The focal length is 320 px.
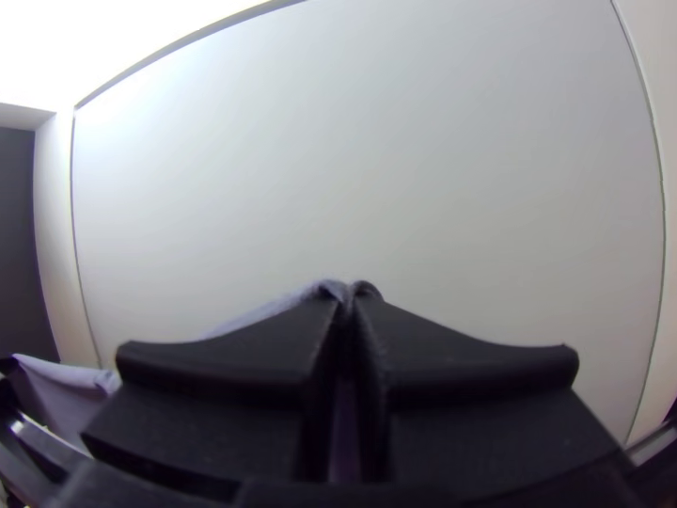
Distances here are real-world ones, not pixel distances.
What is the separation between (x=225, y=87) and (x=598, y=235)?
940 millimetres

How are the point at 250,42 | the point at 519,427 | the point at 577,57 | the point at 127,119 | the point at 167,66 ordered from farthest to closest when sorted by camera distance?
the point at 127,119
the point at 167,66
the point at 250,42
the point at 577,57
the point at 519,427

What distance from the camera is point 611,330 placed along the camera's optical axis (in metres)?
0.54

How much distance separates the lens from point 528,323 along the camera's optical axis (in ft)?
1.94

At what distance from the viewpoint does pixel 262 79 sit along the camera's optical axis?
66.5cm

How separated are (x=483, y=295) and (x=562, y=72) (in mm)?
516

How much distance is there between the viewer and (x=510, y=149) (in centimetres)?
55.2

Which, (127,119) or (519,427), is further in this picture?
(127,119)

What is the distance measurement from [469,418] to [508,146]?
0.65m

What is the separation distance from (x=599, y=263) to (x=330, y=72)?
0.73m

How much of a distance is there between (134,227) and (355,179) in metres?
0.69

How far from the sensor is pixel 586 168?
0.51 meters

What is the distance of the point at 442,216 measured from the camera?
61.0cm

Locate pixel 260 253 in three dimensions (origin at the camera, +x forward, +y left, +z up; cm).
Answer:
(72.5, 17.7, -0.1)

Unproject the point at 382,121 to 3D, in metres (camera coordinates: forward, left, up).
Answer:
(0.611, -0.088, 0.266)

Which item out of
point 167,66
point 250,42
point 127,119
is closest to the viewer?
point 250,42

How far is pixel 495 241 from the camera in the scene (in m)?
0.59

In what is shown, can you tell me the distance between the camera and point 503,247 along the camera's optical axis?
1.923ft

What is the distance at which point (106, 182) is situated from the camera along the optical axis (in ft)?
2.82

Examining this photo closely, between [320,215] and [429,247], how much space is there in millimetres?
234

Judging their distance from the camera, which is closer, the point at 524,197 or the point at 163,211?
the point at 524,197

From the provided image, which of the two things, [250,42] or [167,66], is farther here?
[167,66]

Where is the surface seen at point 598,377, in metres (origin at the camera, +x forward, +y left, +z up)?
(0.557, -0.624, -0.330)
